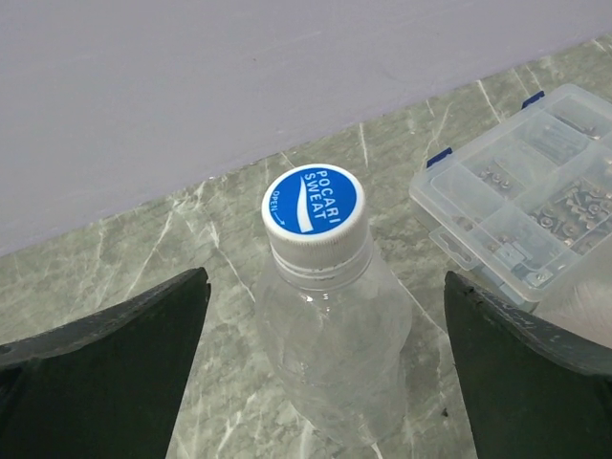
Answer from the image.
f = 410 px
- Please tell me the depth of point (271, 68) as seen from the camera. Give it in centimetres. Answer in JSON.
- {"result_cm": 37.7}
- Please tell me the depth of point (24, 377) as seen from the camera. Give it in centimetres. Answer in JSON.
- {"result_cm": 6.7}
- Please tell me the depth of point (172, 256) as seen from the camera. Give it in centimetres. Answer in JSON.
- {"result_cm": 38.6}
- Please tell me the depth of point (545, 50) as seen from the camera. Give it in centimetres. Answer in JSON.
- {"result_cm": 46.2}
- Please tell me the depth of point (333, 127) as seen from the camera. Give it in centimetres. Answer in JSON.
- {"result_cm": 44.4}
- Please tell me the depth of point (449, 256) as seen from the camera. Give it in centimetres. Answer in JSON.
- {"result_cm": 33.1}
